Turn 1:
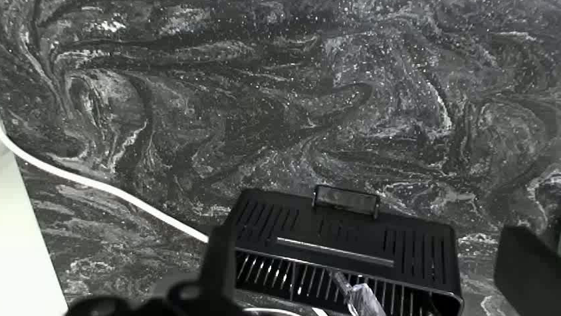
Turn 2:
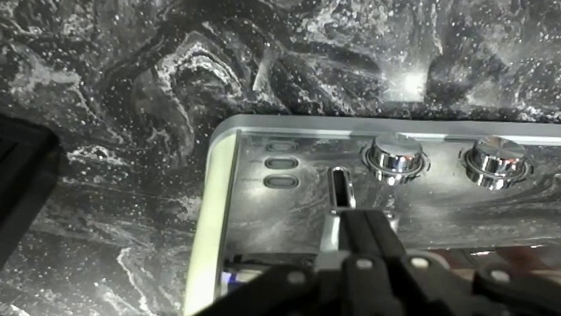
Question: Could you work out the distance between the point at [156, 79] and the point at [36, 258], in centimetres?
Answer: 19.1 centimeters

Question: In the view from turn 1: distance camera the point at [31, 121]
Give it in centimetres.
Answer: 62.0 centimeters

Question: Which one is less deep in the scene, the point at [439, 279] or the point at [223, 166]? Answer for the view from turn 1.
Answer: the point at [439, 279]

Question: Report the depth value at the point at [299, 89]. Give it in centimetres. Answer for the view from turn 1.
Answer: 51.7 centimeters

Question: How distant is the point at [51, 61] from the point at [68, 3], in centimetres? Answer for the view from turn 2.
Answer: 3.9 centimeters

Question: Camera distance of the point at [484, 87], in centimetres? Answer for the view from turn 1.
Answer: 47.2 centimeters

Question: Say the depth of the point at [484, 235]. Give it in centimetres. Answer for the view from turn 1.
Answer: 54.0 centimeters

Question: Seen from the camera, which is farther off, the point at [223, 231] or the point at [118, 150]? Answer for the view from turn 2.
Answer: the point at [118, 150]

